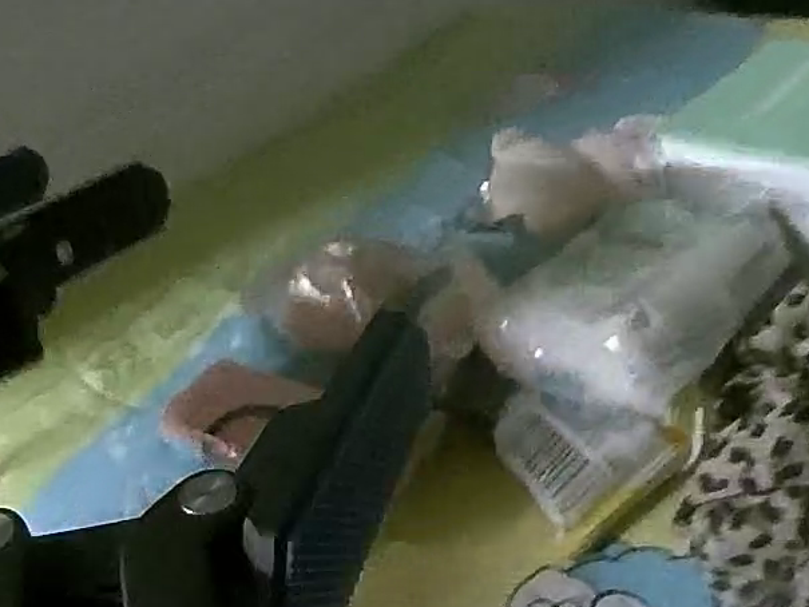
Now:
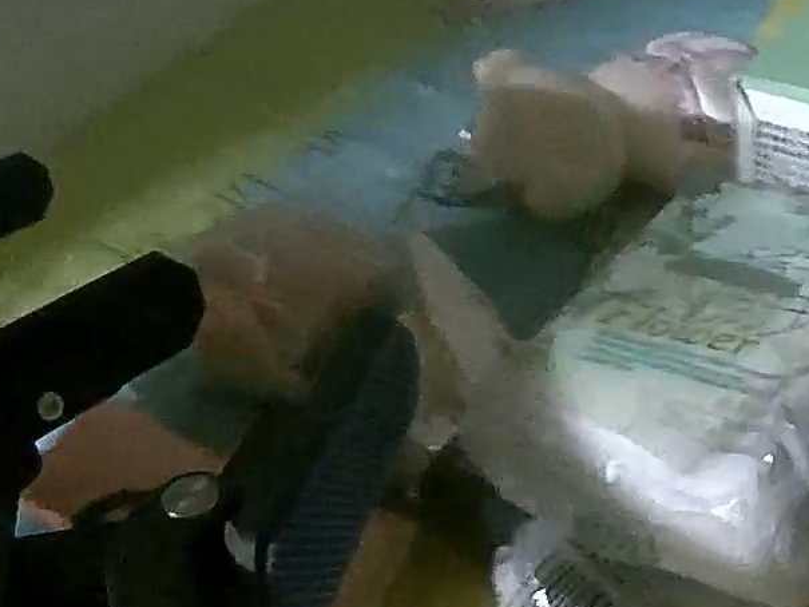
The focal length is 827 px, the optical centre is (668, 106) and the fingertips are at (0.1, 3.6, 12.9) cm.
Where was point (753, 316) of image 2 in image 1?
[640, 257]
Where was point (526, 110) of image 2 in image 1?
[526, 165]
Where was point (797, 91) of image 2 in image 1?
[692, 141]
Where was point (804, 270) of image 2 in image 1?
[672, 237]
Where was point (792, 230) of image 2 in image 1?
[672, 217]
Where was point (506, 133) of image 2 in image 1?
[511, 182]
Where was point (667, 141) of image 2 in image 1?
[626, 186]
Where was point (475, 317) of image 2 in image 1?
[485, 282]
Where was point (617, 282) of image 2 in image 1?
[569, 251]
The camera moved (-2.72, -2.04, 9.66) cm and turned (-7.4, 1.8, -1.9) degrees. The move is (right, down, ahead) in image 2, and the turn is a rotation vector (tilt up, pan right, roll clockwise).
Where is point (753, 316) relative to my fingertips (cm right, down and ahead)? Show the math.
Same point in image 1: (640, 257)
Lens distortion: small
With the camera's turn undone = (640, 257) rotated by (7.4, -1.8, 1.9) degrees = (611, 147)
Parallax in y = 147 − 316 = -169 px
Pixels from centre = 147 − 106 = 41 px
Depth = (focal length × move down − pixels from centre × move ahead) ÷ parallax = (827 × (-2.04) − 41 × 9.66) ÷ (-169) = (-1687.08 − 396.06) ÷ (-169) = -2083.14 ÷ (-169) = 12.3 cm
Right of the camera = (x − centre x) × depth ÷ focal length = (753 − 668) × 12.3 ÷ 827 = 1.3 cm
Down from the camera = (y − centre y) × depth ÷ focal length = (316 − 106) × 12.3 ÷ 827 = 3.1 cm
From the fingertips = (right, down, depth) − fingertips = (1.3, 3.1, 12.3) − (0.1, 3.6, 12.9) = (1.2, -0.5, -0.6) cm
Between the fingers? yes
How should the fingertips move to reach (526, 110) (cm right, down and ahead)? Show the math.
Same point in image 1: (526, 165)
Lens distortion: small
With the camera's turn undone = (526, 165) rotated by (7.4, -1.8, 1.9) degrees = (499, 53)
Parallax in y = 53 − 110 = -57 px
Pixels from centre = 53 − 106 = -53 px
Depth = (focal length × move down − pixels from centre × move ahead) ÷ parallax = (827 × (-2.04) − (-53) × 9.66) ÷ (-57) = (-1687.08 − (-511.98)) ÷ (-57) = -1175.1 ÷ (-57) = 20.6 cm
Right of the camera = (x − centre x) × depth ÷ focal length = (526 − 668) × 20.6 ÷ 827 = -3.5 cm
Down from the camera = (y − centre y) × depth ÷ focal length = (110 − 106) × 20.6 ÷ 827 = 0.1 cm
From the fingertips = (right, down, depth) − fingertips = (-3.5, 0.1, 20.6) − (0.1, 3.6, 12.9) = (-3.6, -3.5, 7.7) cm
Between the fingers? no
